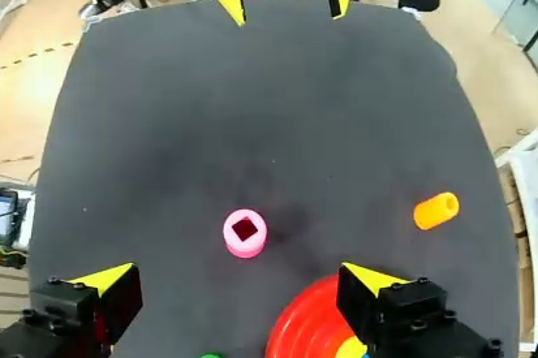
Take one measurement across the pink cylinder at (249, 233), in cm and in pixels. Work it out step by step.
Physical size ≈ 3.6 cm
Opposite edges: (223, 233), (267, 233)
Size in the image = 267 - 223 = 44 px
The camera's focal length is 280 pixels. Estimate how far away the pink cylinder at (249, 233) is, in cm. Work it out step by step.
Depth = focal length · physical size / size in the image = 280 · 3.6 / 44 = 22.9 cm
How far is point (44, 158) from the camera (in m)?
0.311
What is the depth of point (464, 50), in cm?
141.9
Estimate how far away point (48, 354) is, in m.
0.042
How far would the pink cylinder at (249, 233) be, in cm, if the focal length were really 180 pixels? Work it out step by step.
Depth = focal length · physical size / size in the image = 180 · 3.6 / 44 = 14.7 cm
